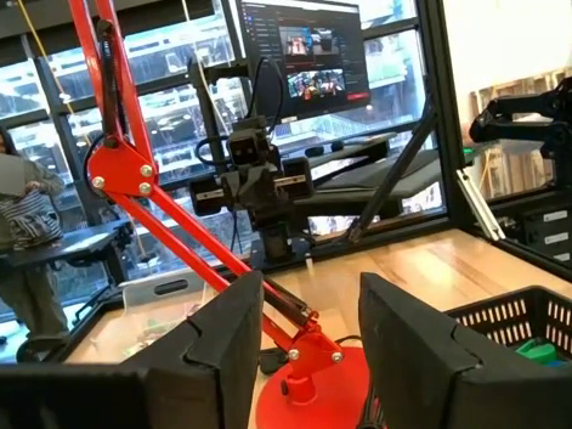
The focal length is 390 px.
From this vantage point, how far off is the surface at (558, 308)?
approx. 38 cm
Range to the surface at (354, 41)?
approx. 139 cm
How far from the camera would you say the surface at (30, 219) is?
approx. 200 cm
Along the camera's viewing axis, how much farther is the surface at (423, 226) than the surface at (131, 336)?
approx. 16 cm
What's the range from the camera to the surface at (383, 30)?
approx. 303 cm
